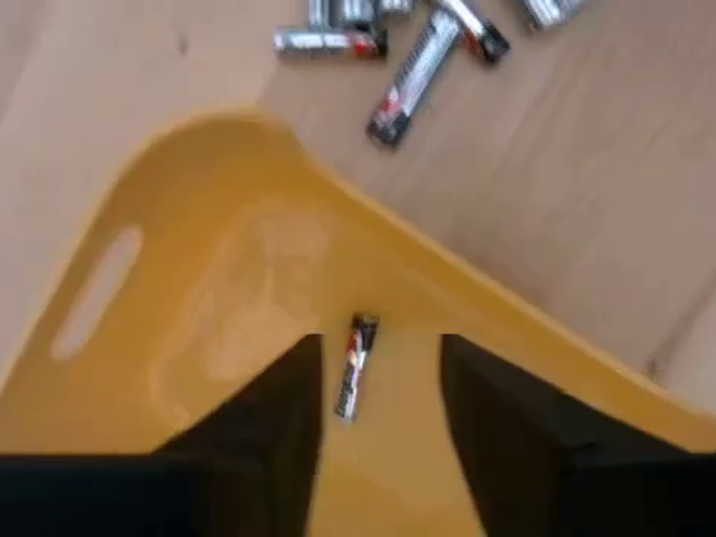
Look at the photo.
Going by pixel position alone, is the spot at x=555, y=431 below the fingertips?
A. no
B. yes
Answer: B. yes
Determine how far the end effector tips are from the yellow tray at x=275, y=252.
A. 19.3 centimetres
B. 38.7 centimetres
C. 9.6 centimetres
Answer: C. 9.6 centimetres
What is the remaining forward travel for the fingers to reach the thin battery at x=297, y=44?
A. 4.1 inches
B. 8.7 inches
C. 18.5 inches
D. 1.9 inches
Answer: A. 4.1 inches
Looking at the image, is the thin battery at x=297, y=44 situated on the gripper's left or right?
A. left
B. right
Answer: A. left
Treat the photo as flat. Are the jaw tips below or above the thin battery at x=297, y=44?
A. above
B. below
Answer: B. below
